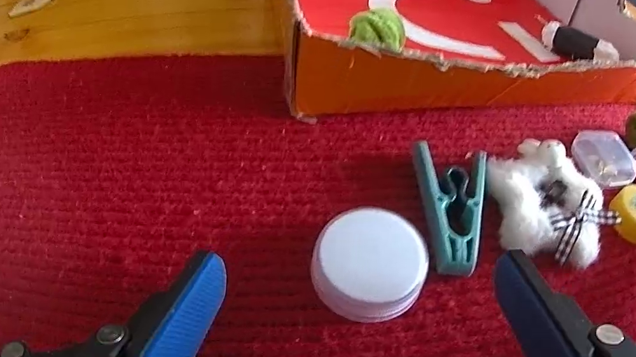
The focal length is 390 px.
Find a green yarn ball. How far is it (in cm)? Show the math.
Pixel: (381, 25)
Opposite edges: (350, 19), (404, 33)
Size in the image = √((404 − 350)² + (33 − 19)²) = 56 px
True size ≈ 2.9 cm
Depth = focal length × true size ÷ size in the image = 390 × 2.9 ÷ 56 = 20.2 cm
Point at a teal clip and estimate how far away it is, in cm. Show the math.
Pixel: (451, 212)
Opposite edges: (423, 207), (482, 209)
Size in the image = √((482 − 423)² + (209 − 207)²) = 59 px
True size ≈ 2.3 cm
Depth = focal length × true size ÷ size in the image = 390 × 2.3 ÷ 59 = 15.2 cm
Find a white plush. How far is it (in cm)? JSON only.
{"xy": [515, 183], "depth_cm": 15.4}
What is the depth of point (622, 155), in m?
0.177
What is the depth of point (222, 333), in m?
0.109
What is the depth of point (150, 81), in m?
0.190
